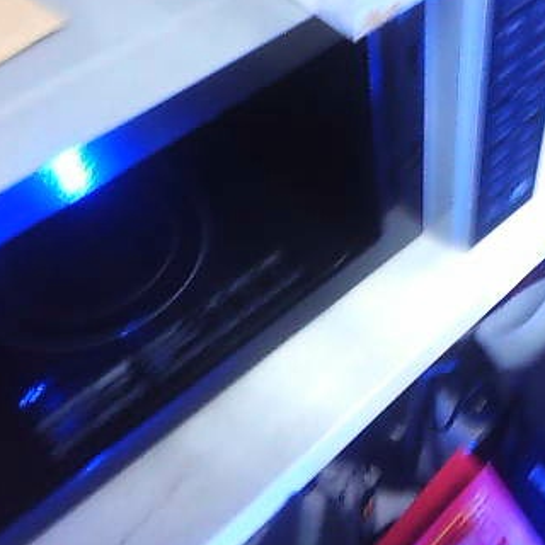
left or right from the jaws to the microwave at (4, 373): left
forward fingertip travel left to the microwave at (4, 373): 11.7 in
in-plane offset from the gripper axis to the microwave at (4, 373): left by 9.0 in / down by 9.7 in
